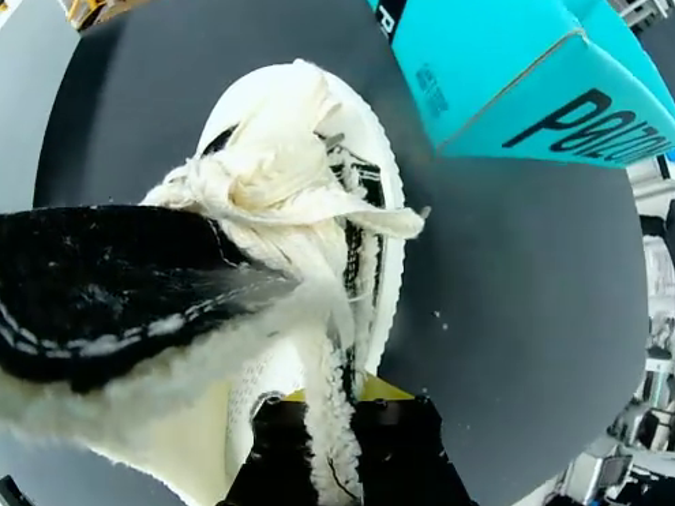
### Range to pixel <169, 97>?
Roughly 0.188 m

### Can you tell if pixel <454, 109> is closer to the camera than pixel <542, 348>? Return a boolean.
True

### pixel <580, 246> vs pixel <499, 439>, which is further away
Pixel <580, 246>

